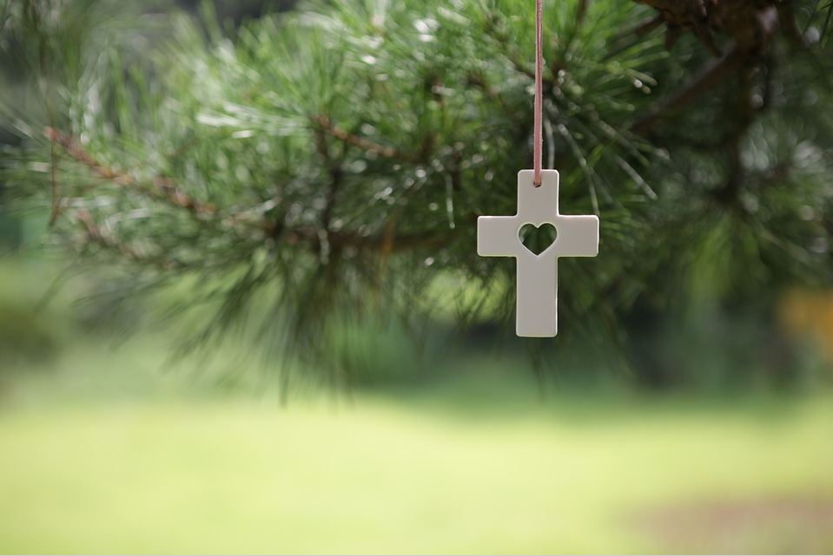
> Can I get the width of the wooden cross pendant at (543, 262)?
Approximately 54 millimetres
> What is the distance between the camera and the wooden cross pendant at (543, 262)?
Approximately 591 millimetres
